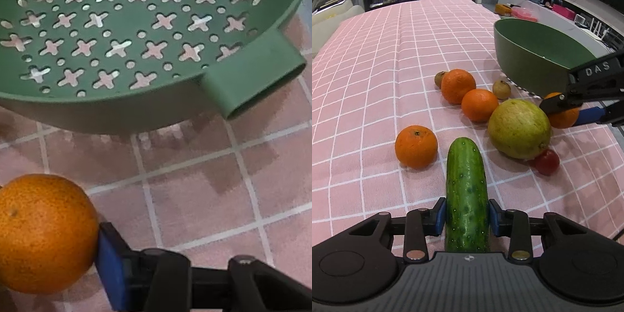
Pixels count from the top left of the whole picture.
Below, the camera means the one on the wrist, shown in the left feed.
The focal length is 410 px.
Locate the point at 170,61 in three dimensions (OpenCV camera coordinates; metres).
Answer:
(0.009, -0.050, 0.222)

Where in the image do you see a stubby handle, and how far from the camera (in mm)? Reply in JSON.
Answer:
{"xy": [256, 77], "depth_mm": 120}

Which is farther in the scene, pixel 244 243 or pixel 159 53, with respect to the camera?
pixel 159 53

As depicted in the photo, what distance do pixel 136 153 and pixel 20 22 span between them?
0.373 feet

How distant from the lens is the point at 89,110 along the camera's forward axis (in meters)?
0.13

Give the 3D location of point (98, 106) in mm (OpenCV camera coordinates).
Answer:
(-18, -15, 129)

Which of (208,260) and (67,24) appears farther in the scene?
(67,24)

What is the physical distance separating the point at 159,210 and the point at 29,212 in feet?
0.27

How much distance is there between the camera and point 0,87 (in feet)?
0.65

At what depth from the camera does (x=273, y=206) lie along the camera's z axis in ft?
0.62

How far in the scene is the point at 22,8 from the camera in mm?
238

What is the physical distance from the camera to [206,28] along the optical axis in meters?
0.23

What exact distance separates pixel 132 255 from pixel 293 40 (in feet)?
0.54

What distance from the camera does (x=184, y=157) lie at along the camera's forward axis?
203 millimetres

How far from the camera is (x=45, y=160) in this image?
0.21 metres

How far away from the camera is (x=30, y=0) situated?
9.54 inches

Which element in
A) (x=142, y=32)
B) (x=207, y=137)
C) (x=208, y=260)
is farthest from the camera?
(x=142, y=32)

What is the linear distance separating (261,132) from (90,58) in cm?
10.2
